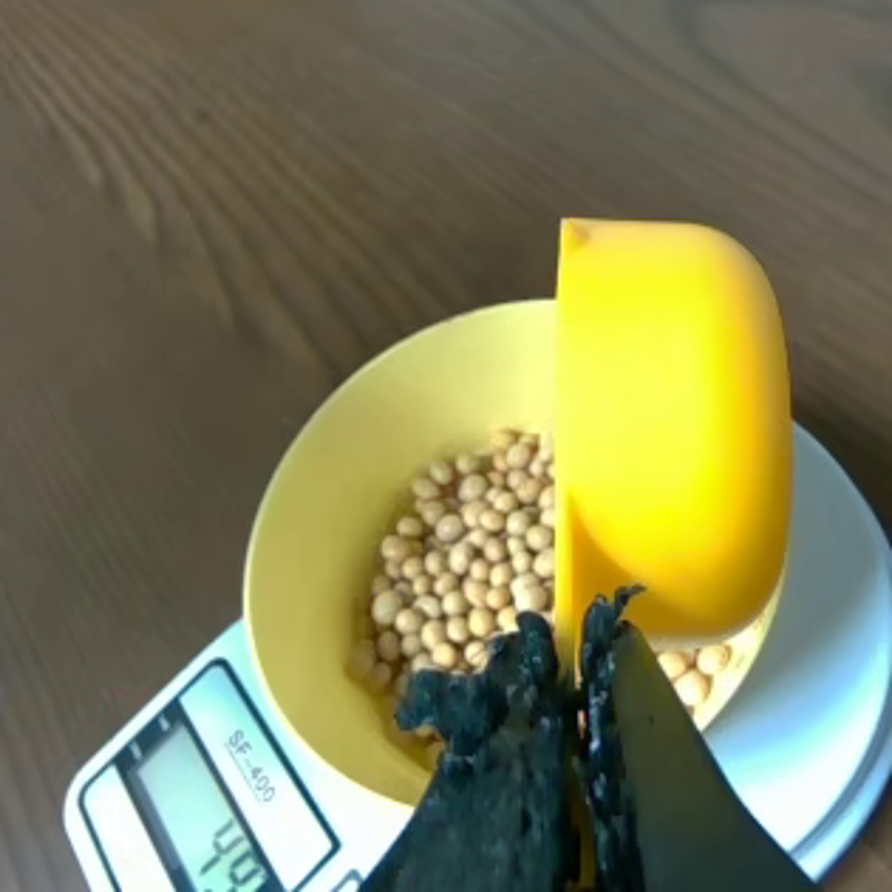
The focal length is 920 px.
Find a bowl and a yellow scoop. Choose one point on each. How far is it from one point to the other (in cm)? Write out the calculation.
Bowl: pixel (460, 383), depth ~ 24.1 cm
Yellow scoop: pixel (675, 380), depth ~ 11.0 cm
Offset in the image plane ~ 3.7 cm
Depth offset = 24.1 - 11.0 = 13.1 cm
Total distance = sqrt(offset in the image plane**2 + depth offset**2) = sqrt(3.7**2 + 13.1**2) = 13.6 cm
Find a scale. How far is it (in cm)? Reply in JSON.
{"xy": [208, 808], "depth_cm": 24.2}
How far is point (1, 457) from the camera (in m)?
0.358
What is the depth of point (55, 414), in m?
0.365
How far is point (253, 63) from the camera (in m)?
0.479
